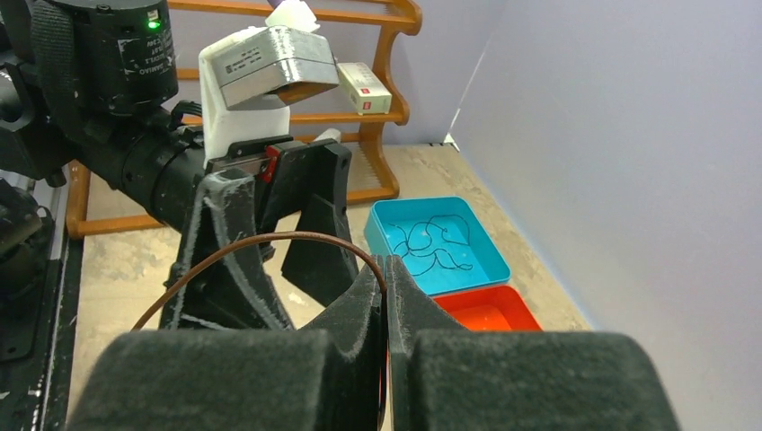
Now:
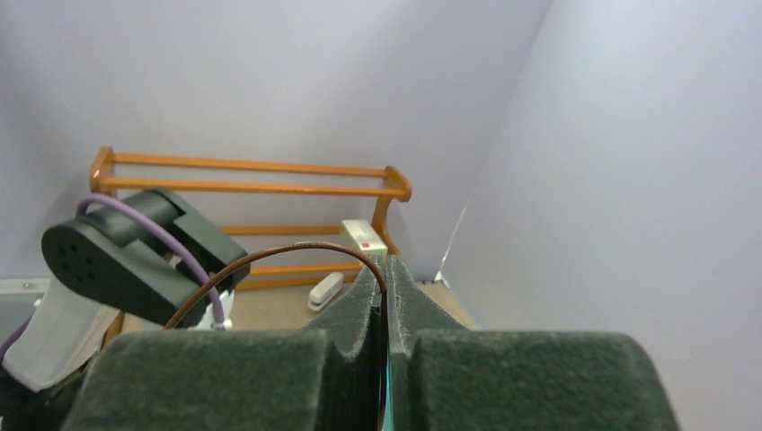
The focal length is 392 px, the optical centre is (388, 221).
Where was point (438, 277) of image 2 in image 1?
[448, 140]
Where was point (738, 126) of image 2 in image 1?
out of view
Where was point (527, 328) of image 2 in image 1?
[548, 191]
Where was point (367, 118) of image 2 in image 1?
out of view
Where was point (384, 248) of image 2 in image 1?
[387, 94]
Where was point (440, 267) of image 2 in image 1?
[450, 128]
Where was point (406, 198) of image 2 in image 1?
[414, 31]
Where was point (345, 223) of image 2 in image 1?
[340, 66]
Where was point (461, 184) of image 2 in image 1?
[482, 21]
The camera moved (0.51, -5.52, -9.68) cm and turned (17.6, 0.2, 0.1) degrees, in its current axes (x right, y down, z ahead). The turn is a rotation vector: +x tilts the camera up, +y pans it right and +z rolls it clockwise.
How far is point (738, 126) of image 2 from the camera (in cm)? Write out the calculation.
In image 1: out of view, so can't triangulate
Depth by eye ≈ 49.0 cm
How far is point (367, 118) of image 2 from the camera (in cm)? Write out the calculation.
In image 1: out of view, so can't triangulate
Depth by eye ≈ 75.2 cm
